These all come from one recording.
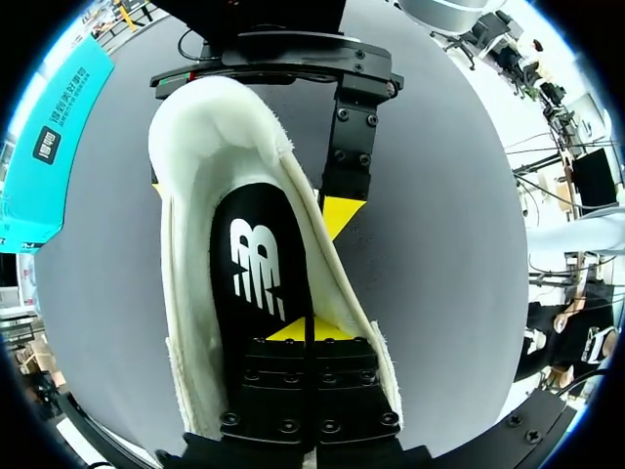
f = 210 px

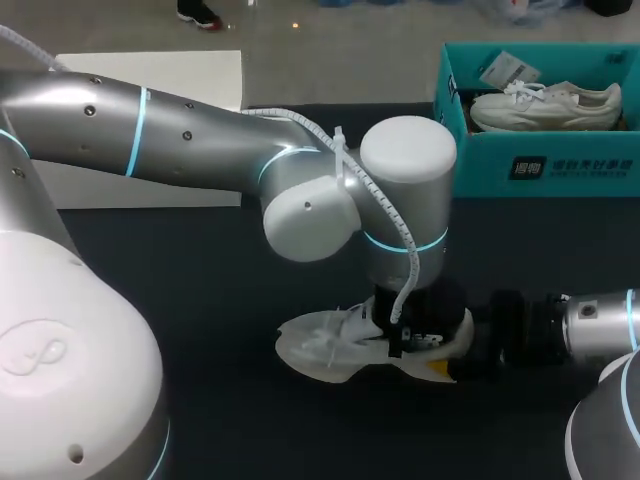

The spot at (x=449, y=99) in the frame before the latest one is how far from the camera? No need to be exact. Around 18 centimeters.
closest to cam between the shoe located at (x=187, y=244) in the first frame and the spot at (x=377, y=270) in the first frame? The shoe located at (x=187, y=244) in the first frame.
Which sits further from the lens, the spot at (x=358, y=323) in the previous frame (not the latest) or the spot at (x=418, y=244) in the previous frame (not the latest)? The spot at (x=418, y=244) in the previous frame (not the latest).
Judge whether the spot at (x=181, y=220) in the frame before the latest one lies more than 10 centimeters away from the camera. No.
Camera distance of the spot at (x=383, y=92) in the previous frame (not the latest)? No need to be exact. Around 7 centimeters.
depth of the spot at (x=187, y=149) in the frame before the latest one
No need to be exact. Around 6 centimeters.
